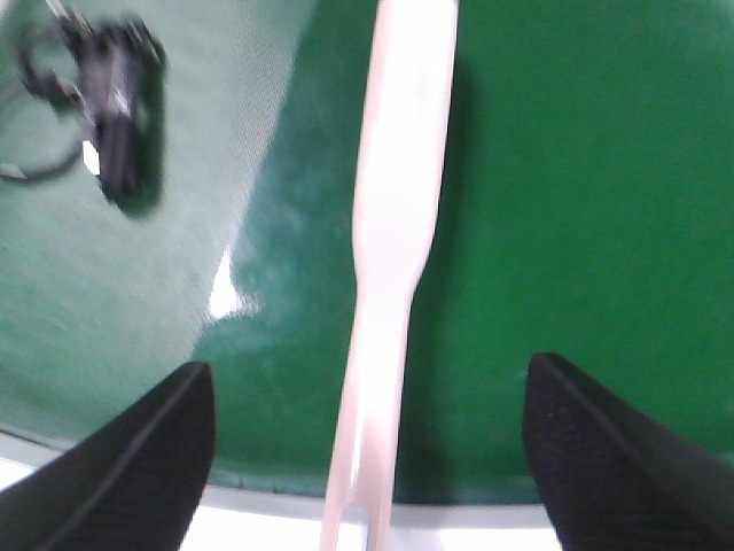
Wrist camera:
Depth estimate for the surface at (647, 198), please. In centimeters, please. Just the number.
31.0
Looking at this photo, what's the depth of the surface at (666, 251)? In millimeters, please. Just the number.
306
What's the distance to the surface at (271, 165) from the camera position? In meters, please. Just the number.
0.310
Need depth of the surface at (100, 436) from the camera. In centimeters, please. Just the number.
8.5
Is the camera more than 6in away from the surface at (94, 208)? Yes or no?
yes
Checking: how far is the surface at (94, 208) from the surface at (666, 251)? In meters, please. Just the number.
0.306
